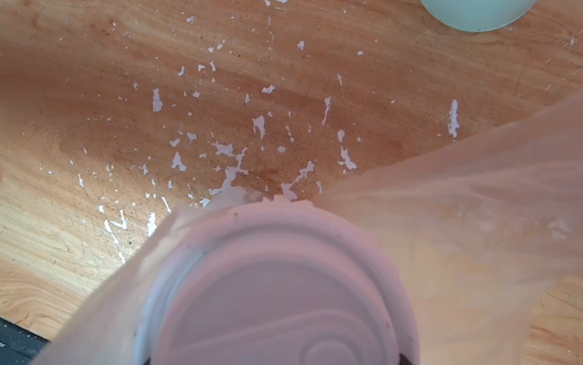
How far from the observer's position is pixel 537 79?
265mm

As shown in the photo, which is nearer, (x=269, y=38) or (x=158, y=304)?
(x=158, y=304)

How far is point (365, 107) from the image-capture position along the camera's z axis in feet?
0.896

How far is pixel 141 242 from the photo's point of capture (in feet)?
0.923

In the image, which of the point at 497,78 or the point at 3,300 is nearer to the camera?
the point at 497,78

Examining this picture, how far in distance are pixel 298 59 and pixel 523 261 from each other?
23.9cm

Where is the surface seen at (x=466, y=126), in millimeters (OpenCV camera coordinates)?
(141, -42, 267)

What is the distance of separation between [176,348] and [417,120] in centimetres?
24.8

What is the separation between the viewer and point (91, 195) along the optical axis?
286 millimetres

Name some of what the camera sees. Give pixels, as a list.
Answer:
- white dome lid [276, 347]
- plastic carrier bag [521, 209]

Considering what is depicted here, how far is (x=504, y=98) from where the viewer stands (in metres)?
0.266

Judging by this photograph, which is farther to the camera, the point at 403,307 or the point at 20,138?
the point at 20,138

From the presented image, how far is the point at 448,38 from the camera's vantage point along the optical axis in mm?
271

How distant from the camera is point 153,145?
0.932 feet

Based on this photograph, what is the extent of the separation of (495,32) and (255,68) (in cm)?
19.8

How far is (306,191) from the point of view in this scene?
274mm

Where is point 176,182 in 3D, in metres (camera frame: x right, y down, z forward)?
(-0.104, 0.001, 0.281)

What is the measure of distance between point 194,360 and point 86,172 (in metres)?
0.270
